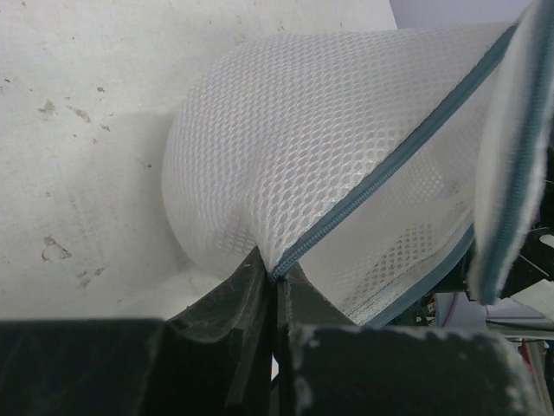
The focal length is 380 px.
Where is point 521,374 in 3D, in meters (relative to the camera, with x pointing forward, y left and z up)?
(0.030, -0.020, -0.014)

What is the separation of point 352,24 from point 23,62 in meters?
0.421

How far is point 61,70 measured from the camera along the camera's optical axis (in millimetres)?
203

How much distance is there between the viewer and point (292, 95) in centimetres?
15.2

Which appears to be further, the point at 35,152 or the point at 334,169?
the point at 35,152

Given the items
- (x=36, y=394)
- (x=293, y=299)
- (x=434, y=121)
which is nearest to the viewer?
(x=36, y=394)

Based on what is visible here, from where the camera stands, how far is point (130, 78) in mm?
234

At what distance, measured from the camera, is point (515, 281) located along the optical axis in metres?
0.385

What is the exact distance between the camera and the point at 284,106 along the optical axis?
0.151 meters

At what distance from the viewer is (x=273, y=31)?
1.179ft

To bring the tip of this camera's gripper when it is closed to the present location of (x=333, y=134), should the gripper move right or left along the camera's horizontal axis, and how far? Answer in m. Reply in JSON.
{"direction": "right", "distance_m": 0.021}

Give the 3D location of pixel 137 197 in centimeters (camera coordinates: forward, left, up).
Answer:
(22.3, 8.2, 0.6)

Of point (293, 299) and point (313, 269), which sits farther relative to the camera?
point (313, 269)

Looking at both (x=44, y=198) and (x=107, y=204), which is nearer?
(x=44, y=198)

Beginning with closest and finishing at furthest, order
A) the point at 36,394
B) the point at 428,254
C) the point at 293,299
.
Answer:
1. the point at 36,394
2. the point at 293,299
3. the point at 428,254

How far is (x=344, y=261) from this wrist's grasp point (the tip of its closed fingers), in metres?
0.030

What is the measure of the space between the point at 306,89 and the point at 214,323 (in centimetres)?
10.7

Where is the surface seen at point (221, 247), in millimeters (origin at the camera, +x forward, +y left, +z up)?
(162, 24, -17)

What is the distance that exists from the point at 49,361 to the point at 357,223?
131 mm

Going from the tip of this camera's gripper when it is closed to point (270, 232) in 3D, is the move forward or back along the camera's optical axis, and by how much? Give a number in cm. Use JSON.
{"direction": "back", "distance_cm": 2.4}

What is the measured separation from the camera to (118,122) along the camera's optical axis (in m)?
0.222

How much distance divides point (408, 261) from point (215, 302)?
0.308 feet

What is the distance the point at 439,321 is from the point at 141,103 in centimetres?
50.2

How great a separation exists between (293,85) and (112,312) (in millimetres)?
149

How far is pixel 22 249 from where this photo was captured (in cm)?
17.5

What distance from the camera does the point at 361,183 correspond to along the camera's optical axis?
12.3cm

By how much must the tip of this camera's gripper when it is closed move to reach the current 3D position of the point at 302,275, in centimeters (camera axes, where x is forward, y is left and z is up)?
(-3.9, -0.8, -0.1)
